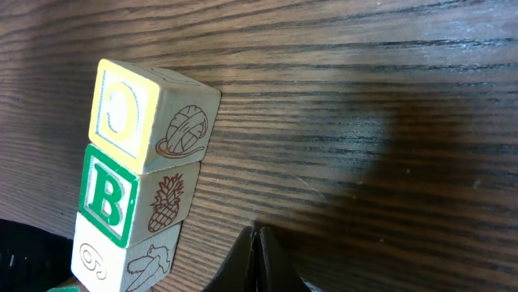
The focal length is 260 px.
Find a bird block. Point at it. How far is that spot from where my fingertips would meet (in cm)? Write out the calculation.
Where the fingertips would meet: pixel (256, 241), depth ≈ 9.5 cm
Bird block: pixel (114, 268), depth ≈ 9.5 cm
Forward = object depth − fingertip depth = 9.5 − 9.5 = 0.0 cm
Right of the fingertips ≈ -5.2 cm
Down from the fingertips ≈ 1.0 cm
Straight-line distance = √(forward² + right² + down²) = √(0.0² + (-5.2)² + 1.0²) = 5.3 cm
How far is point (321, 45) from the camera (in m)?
0.08
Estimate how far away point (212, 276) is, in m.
0.11
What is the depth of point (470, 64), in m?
0.06
